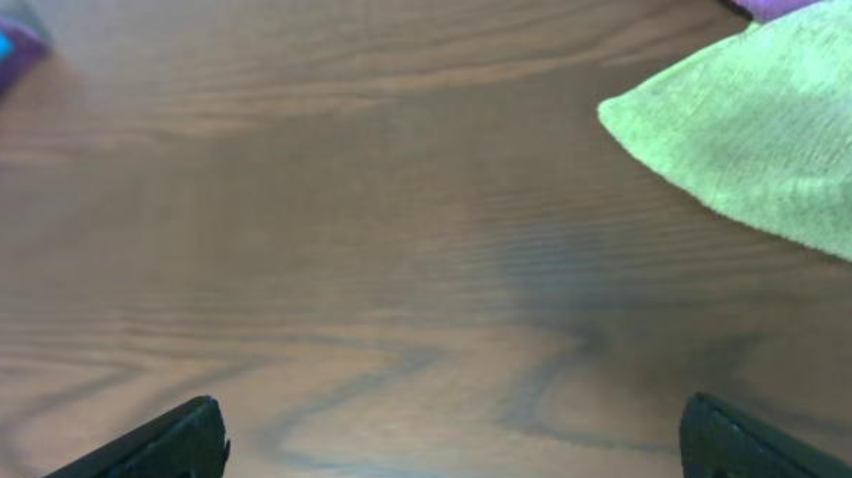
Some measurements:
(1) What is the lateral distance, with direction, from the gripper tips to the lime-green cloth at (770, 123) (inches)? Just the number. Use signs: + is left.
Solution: -6.4
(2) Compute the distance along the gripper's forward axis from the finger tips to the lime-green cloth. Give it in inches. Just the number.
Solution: 6.7
